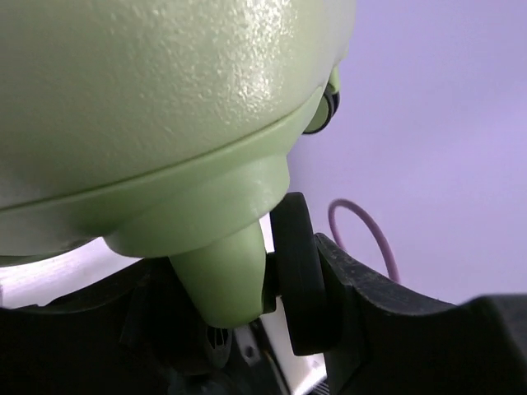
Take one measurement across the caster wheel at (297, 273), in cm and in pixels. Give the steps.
True size ≈ 1.5 cm
Edges: (277, 278), (321, 269)
Apparent size = √((321 − 277)² + (278 − 269)²) = 45 px
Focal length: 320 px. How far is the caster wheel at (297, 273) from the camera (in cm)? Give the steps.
Distance = focal length × true size ÷ apparent size = 320 × 1.5 ÷ 45 = 10.7 cm
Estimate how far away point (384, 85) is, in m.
0.67
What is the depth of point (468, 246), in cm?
65.1
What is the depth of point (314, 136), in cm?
76.0
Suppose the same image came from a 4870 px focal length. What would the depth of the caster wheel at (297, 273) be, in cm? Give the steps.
Distance = focal length × true size ÷ apparent size = 4870 × 1.5 ÷ 45 = 162.3 cm
